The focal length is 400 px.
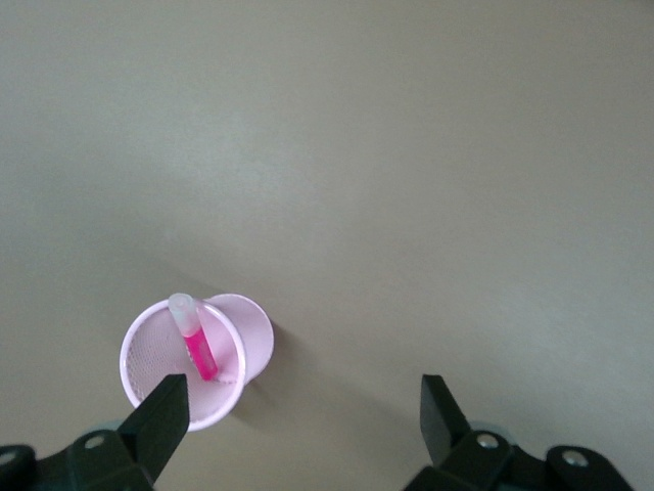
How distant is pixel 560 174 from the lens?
341 millimetres

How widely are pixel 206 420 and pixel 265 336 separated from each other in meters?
0.089

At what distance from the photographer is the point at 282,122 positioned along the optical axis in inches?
14.36

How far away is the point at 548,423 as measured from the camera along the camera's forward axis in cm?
33.5

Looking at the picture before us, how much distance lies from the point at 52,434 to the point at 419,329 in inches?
14.11

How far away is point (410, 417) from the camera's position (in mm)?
345

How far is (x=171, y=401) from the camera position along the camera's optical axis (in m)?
0.135

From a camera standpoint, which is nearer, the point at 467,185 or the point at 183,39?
the point at 467,185

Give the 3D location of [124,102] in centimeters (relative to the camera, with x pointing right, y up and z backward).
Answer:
(-19.9, 14.2, -37.9)

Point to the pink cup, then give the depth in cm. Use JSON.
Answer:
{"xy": [255, 329], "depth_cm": 32.1}

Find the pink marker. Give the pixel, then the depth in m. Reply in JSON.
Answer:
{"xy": [200, 350], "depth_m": 0.299}

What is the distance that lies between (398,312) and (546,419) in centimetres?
15.4

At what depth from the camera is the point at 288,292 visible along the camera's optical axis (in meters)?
0.358

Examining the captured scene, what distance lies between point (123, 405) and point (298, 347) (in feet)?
0.579

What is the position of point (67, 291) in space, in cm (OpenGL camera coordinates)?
(-25.2, -3.9, -37.7)

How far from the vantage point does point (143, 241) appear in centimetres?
37.2

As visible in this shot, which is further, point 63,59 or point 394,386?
point 63,59

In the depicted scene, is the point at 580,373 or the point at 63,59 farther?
the point at 63,59

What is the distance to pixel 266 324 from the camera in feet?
1.137
